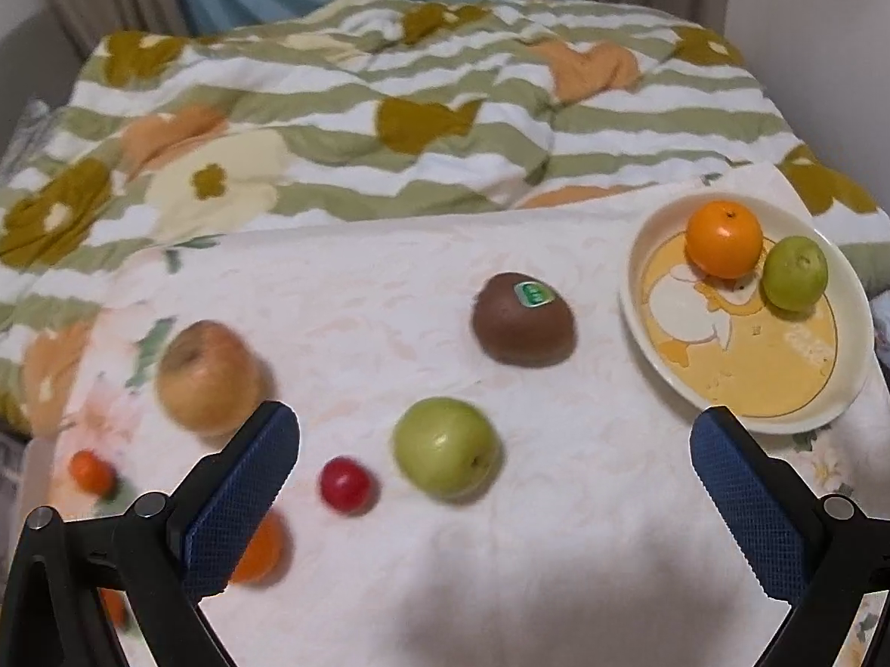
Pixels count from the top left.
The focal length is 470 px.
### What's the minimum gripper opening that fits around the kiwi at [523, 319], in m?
0.064 m

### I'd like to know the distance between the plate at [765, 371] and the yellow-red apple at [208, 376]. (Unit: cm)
34.8 cm

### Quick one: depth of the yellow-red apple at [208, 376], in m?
0.223 m

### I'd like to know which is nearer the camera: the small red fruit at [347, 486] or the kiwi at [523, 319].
the small red fruit

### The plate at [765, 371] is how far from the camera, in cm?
27.1 cm

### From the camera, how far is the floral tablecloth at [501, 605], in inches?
7.9 in

